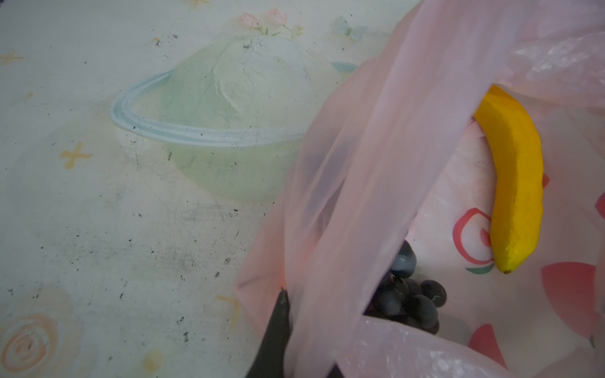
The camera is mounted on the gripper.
Estimate depth: the point at (175, 88).
221mm
What is the depth value of the point at (90, 19)?
244mm
which is deeper the point at (233, 258) or the point at (131, 80)
the point at (131, 80)
